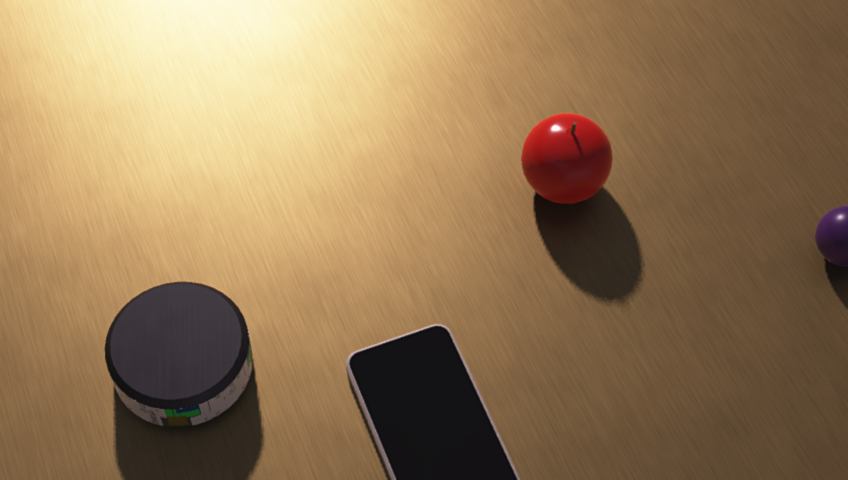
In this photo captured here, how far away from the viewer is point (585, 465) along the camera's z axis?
0.726m

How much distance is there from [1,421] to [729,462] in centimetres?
43.6

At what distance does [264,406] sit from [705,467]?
267mm

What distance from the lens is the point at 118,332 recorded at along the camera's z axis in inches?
28.48

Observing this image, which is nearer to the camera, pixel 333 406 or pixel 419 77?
pixel 333 406

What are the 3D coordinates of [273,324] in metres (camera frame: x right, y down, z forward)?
(-0.095, 0.053, 0.769)

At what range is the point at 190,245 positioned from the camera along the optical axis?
798 millimetres

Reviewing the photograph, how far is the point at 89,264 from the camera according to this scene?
2.586ft

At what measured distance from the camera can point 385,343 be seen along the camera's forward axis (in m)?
0.756

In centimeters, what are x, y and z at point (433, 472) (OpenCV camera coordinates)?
(0.6, 13.6, 71.2)

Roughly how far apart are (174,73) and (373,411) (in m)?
0.304

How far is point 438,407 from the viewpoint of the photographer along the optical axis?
734mm

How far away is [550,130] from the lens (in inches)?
31.19

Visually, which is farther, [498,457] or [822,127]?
[822,127]

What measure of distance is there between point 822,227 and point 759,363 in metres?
0.101

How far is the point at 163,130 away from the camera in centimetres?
84.8

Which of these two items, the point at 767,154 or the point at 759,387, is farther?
the point at 767,154
